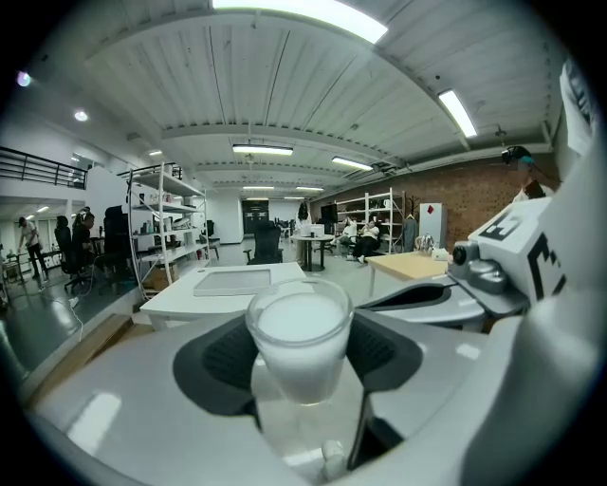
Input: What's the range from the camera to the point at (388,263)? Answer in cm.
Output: 98.9 centimeters.
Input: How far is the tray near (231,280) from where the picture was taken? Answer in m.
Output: 0.656 meters.
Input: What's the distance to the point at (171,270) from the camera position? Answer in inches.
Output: 57.2 inches.
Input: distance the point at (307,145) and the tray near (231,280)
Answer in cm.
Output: 313.6 centimeters.
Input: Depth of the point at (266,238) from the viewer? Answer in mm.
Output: 2376 millimeters.
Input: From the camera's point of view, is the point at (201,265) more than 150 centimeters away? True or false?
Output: True.
